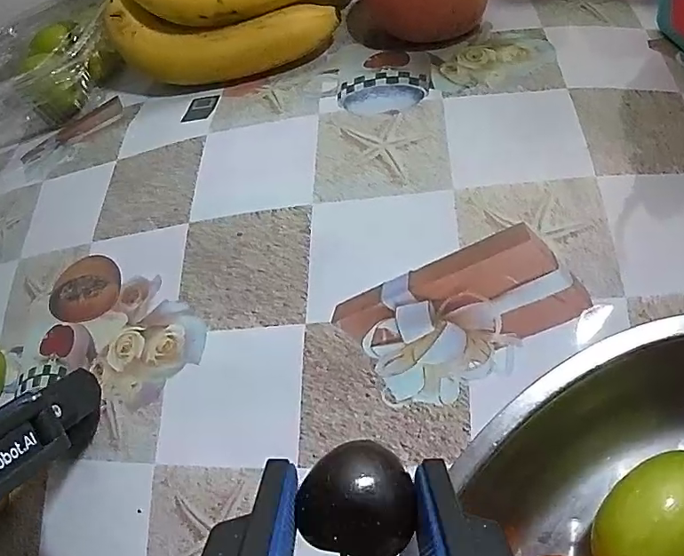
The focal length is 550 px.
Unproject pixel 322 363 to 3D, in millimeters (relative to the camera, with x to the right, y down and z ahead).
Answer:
(-8, 35, 223)

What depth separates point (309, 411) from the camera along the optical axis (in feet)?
0.702

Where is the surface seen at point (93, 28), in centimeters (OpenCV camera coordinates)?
(-17.7, -18.3, 33.4)

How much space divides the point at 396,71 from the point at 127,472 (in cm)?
25.4

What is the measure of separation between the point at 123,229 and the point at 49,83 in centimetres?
16.4

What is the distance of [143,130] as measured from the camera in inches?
13.12

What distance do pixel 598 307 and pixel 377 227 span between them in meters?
0.104

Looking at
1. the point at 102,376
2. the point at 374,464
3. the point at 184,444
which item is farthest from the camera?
the point at 102,376

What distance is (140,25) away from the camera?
0.329m

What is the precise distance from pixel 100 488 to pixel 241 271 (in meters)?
0.123

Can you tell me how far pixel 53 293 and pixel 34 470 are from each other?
0.590 feet

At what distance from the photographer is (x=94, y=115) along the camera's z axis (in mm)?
369

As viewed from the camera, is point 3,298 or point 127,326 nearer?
point 127,326

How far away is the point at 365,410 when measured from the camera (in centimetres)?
20.8

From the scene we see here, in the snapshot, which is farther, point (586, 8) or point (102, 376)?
point (586, 8)

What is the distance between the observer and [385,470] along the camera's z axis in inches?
4.60

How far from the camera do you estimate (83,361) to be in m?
0.258

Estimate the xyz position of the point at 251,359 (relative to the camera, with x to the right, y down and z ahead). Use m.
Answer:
(-0.039, 0.035, 0.232)

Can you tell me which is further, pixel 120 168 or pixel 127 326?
pixel 120 168

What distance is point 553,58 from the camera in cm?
27.7

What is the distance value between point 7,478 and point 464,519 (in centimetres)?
12.0

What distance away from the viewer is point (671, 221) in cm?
21.0

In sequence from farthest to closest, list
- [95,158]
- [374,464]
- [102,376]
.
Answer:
[95,158], [102,376], [374,464]
